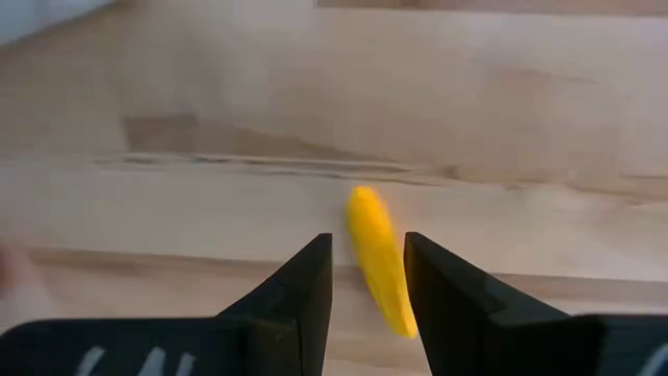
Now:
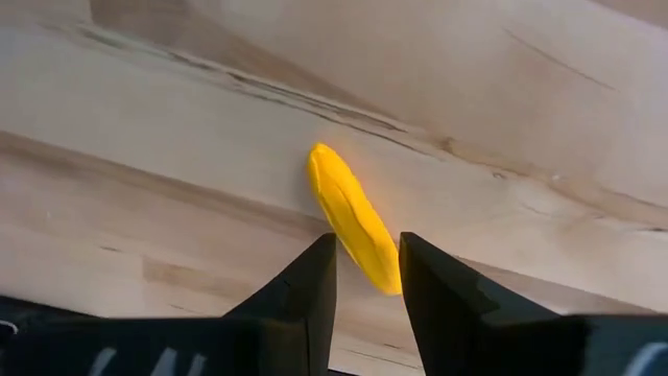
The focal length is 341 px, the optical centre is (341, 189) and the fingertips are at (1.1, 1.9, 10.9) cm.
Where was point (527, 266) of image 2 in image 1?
[572, 268]
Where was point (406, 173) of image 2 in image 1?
[423, 207]
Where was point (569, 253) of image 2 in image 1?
[614, 245]
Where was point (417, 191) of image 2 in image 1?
[438, 220]
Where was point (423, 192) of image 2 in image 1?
[444, 220]
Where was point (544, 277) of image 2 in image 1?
[594, 275]
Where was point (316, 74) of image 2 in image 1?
[319, 143]
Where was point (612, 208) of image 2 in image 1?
[648, 192]
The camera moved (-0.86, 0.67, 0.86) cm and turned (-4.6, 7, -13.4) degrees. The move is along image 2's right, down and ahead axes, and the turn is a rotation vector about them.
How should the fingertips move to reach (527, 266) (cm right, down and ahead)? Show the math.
In image 1: (572, 268)
Lens distortion: small
Corrected for the turn = (572, 268) rotated by (4.6, -7, 13.4) degrees = (493, 278)
Parallax in x = 493 - 527 = -34 px
Pixels from centre = 493 - 341 = 152 px
Depth = (focal length · move right - pixels from centre · move ahead) / parallax = (341 · (-0.86) - 152 · 0.86) / (-34) = (-293.26 - 130.72) / (-34) = -423.98 / (-34) = 12.5 cm
Right of the camera = (x - centre x) · depth / focal length = (527 - 341) · 12.5 / 341 = 6.8 cm
Down from the camera = (y - centre y) · depth / focal length = (266 - 189) · 12.5 / 341 = 2.8 cm
Offset = (right, down, depth) - fingertips = (6.8, 2.8, 12.5) - (1.1, 1.9, 10.9) = (5.7, 0.9, 1.6) cm
Would closing now pinch that exact spot? no
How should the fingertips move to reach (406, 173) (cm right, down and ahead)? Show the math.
In image 1: (423, 207)
Lens distortion: small
Corrected for the turn = (423, 207) rotated by (4.6, -7, 13.4) degrees = (377, 193)
Parallax in x = 377 - 406 = -29 px
Pixels from centre = 377 - 341 = 36 px
Depth = (focal length · move right - pixels from centre · move ahead) / parallax = (341 · (-0.86) - 36 · 0.86) / (-29) = (-293.26 - 30.96) / (-29) = -324.22 / (-29) = 11.2 cm
Right of the camera = (x - centre x) · depth / focal length = (406 - 341) · 11.2 / 341 = 2.1 cm
Down from the camera = (y - centre y) · depth / focal length = (173 - 189) · 11.2 / 341 = -0.5 cm
Offset = (right, down, depth) - fingertips = (2.1, -0.5, 11.2) - (1.1, 1.9, 10.9) = (1.0, -2.4, 0.3) cm
Would closing now pinch that exact spot? no
